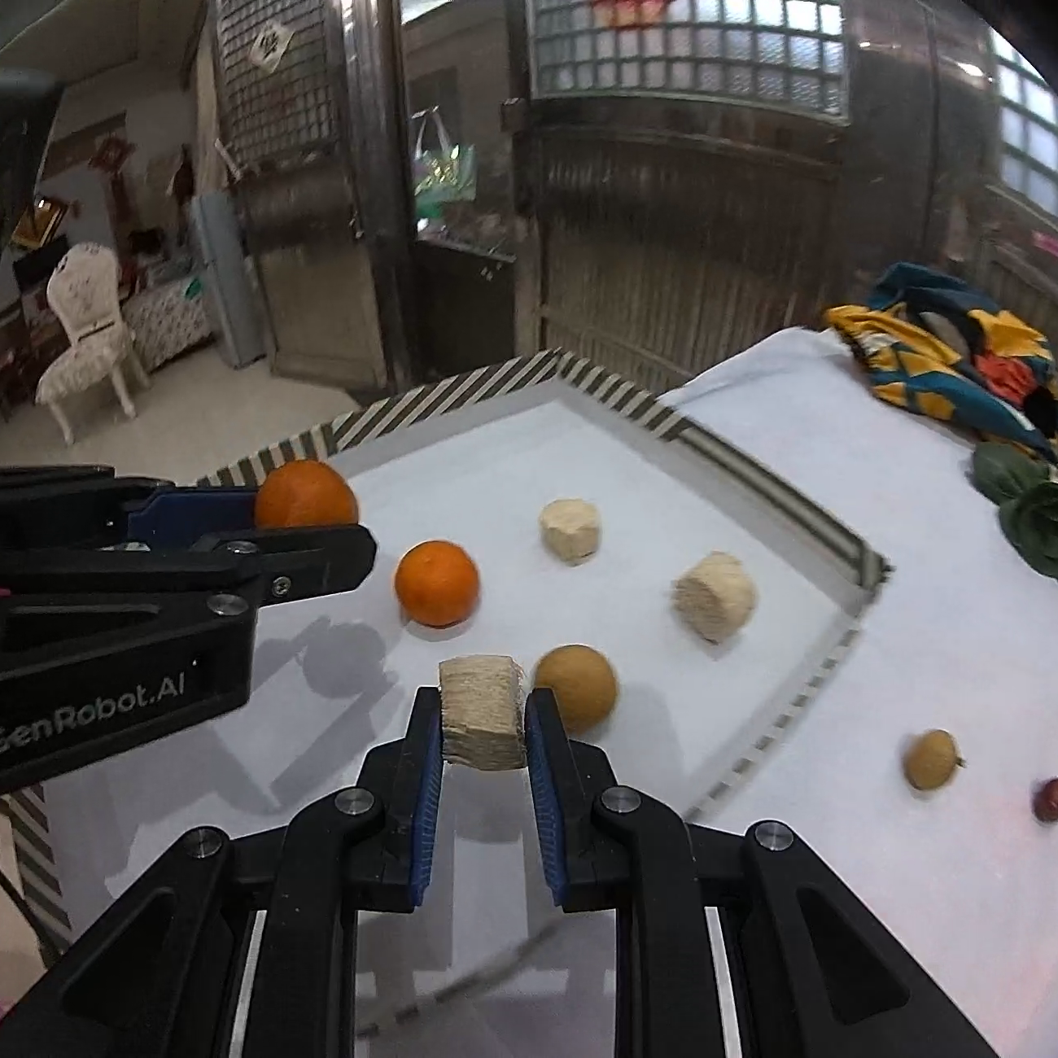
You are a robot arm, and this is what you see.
The span of the pale chunk at <482, 688> along its longest direction is 27 mm.
The span of the pale chunk at <482, 688> from edge to edge is 18 mm.
Width-wise, the tangerine at <437, 578> comes in at 30 mm.
The real-world distance between the pale chunk at <482, 688> and the tangerine at <437, 578> is approximately 70 mm.
